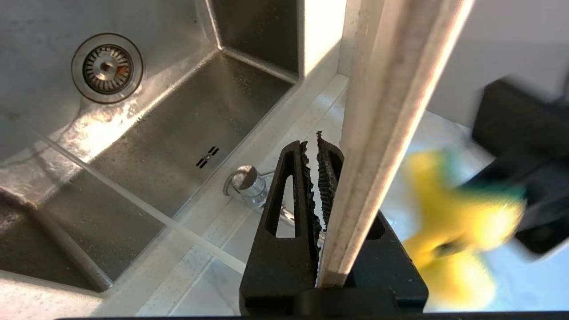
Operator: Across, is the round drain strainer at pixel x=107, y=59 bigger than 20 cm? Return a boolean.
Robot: false
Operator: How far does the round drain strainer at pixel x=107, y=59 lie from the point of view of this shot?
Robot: Estimated at 46.3 cm.
